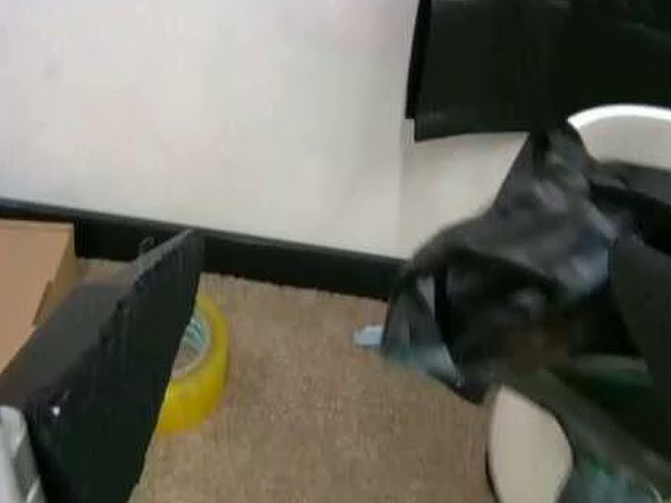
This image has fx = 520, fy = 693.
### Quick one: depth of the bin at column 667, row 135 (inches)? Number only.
15.7

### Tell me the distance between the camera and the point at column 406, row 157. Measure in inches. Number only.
24.2

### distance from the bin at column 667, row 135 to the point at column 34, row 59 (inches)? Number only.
24.2

